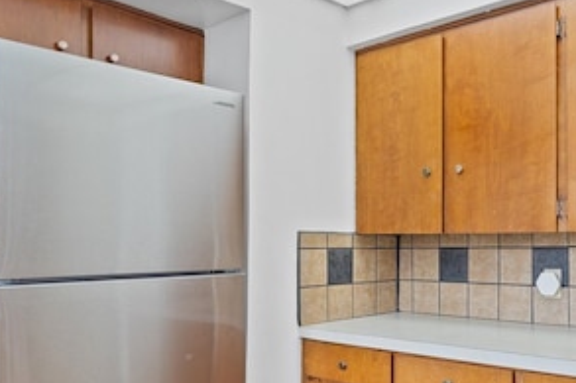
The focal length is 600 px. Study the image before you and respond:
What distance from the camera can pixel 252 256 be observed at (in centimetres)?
228

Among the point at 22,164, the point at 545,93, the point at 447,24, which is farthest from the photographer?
the point at 447,24

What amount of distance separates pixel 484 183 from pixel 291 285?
2.79 feet

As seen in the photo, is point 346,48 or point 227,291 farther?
point 346,48

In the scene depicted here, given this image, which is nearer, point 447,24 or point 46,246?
point 46,246

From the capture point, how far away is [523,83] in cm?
204

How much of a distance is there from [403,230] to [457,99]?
0.57m

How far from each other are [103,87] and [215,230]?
52 centimetres

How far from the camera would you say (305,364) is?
238 centimetres

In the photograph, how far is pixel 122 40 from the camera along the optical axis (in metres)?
2.38

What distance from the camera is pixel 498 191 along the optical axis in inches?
82.8

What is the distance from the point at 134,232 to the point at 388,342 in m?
0.90

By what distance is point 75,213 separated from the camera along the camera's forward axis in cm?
172

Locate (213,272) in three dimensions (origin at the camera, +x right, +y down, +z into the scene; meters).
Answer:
(-0.22, 0.26, 1.97)

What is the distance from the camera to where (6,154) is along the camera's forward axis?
5.36ft

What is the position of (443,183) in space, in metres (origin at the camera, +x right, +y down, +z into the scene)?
(0.61, -0.03, 2.29)

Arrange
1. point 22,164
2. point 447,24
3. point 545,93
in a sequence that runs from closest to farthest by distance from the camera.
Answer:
point 22,164, point 545,93, point 447,24

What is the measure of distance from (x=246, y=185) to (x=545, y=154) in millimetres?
1072

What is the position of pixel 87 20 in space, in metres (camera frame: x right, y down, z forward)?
(-0.67, -0.58, 2.29)

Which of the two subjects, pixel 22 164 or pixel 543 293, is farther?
pixel 543 293

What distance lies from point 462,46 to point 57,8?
1414 millimetres

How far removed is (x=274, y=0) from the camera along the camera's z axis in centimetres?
243

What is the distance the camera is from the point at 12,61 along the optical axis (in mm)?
1656
